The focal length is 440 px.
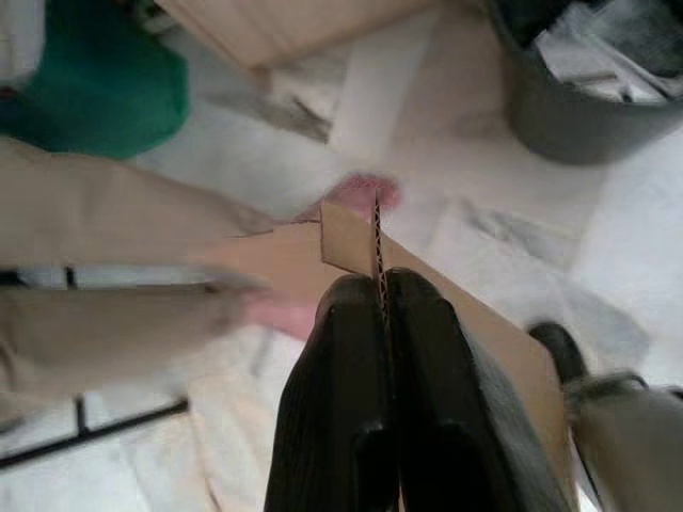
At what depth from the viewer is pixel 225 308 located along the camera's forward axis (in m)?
0.658

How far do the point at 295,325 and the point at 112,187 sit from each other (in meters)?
0.370

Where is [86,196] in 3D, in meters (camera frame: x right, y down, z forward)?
(-0.246, -0.056, 0.417)

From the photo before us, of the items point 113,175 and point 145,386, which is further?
point 145,386

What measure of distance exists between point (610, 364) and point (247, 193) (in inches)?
25.60

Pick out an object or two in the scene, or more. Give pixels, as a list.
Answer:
- bin [581, 75]

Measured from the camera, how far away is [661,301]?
573mm

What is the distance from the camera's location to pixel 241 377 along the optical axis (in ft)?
2.573

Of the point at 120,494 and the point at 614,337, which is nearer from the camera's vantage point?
the point at 614,337

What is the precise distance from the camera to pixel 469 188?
665 millimetres

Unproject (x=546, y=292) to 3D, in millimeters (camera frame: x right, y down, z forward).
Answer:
(292, 54, 615)

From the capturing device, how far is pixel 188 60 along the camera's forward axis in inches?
34.78

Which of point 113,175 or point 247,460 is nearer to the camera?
point 113,175

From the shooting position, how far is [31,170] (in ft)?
1.232

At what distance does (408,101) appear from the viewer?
71.7 cm

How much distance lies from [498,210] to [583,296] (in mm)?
167

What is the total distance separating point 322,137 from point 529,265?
403 millimetres

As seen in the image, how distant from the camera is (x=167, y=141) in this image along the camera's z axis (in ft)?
2.912
